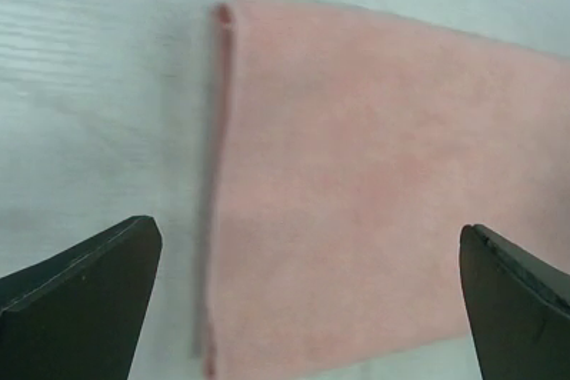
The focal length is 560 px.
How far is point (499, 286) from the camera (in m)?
0.117
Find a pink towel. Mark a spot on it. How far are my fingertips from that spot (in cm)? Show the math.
Where the fingertips would meet: at (306, 234), depth ~ 14.9 cm
Pink towel: at (380, 133), depth ~ 32.5 cm
Forward = object depth - fingertip depth = 32.5 - 14.9 = 17.6 cm
Right of the fingertips ~ 3.7 cm
Down from the fingertips ~ -3.8 cm
Distance = sqrt(forward**2 + right**2 + down**2) = sqrt(17.6**2 + 3.7**2 + (-3.8)**2) = 18.4 cm
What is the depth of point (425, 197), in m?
0.358
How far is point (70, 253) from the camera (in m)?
0.114
